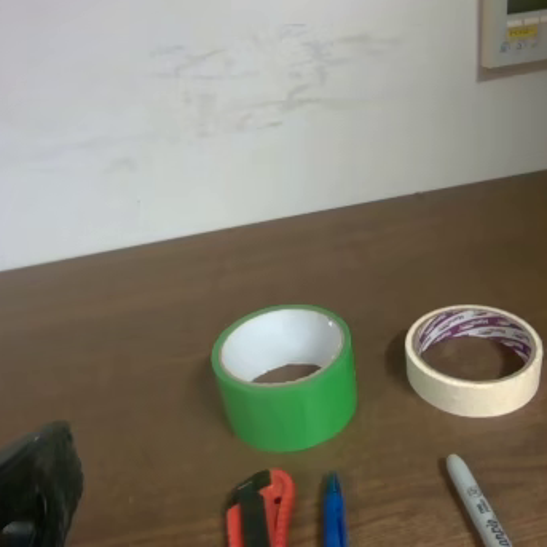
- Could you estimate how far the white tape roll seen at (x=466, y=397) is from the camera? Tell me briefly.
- 32.2 cm.
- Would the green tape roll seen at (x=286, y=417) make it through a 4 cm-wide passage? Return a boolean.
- False
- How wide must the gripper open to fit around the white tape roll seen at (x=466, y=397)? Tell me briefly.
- Around 8.4 cm across.
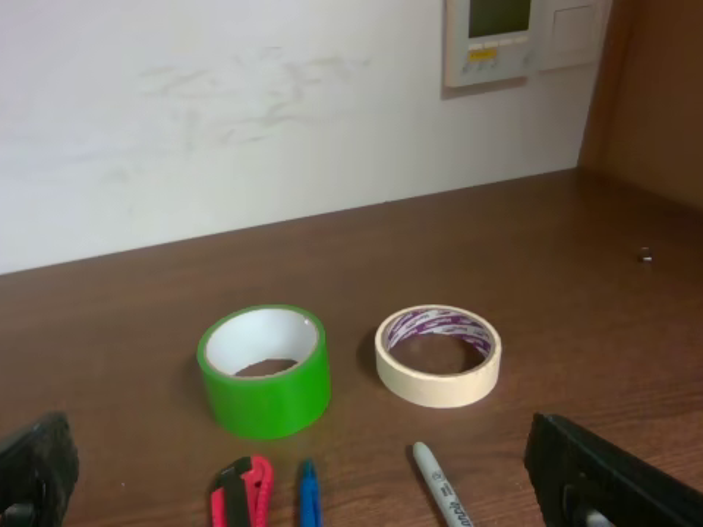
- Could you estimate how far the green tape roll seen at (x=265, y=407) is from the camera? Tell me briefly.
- 30.6 cm.
